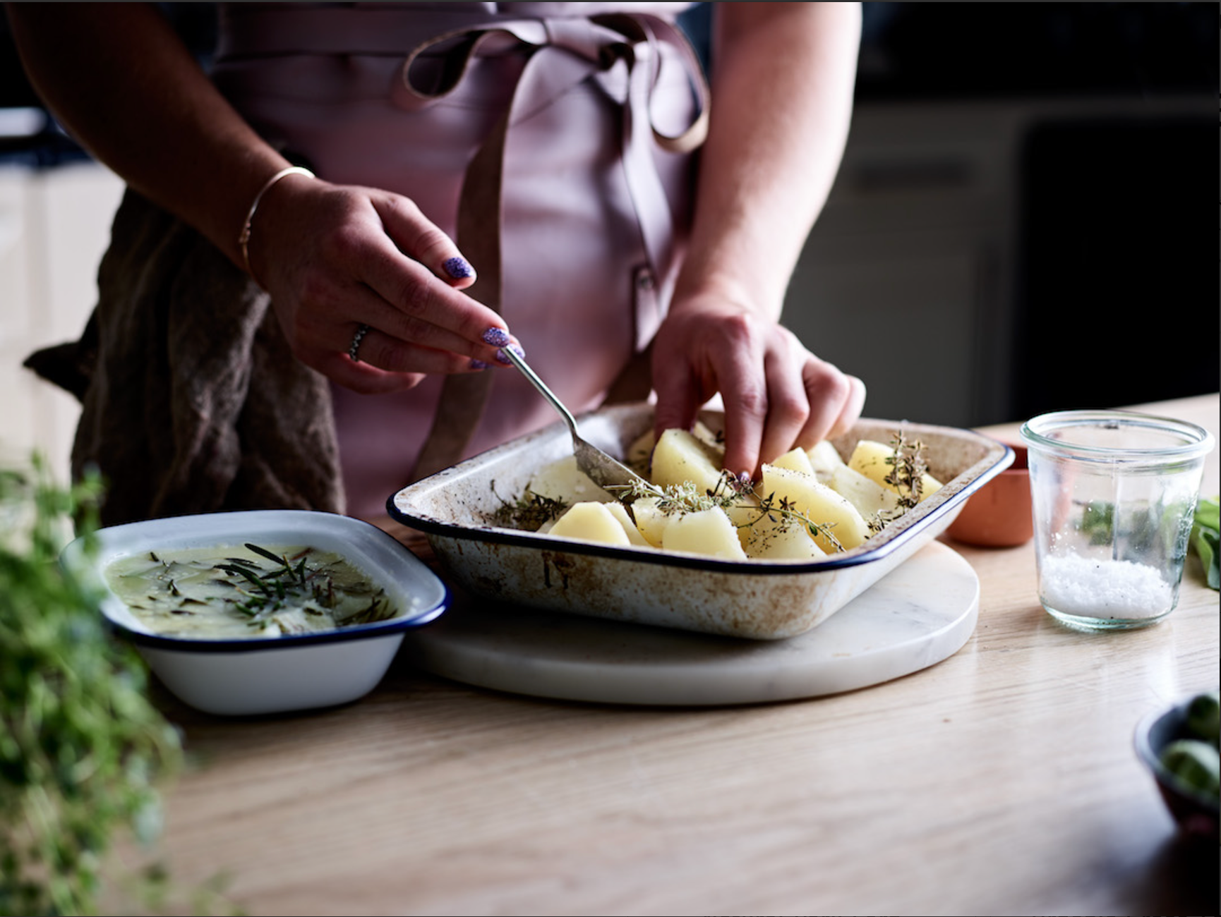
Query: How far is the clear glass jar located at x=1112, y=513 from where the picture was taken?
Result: Approx. 0.898 metres.
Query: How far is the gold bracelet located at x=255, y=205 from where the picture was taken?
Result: Approx. 1.016 metres.
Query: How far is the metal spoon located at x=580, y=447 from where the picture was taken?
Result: Approx. 0.998 metres.
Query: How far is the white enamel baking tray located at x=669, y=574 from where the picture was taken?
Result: Approx. 0.834 metres.
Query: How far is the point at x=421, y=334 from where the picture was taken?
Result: Approx. 0.960 metres.
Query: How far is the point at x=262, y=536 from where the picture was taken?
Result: Approx. 0.894 metres.
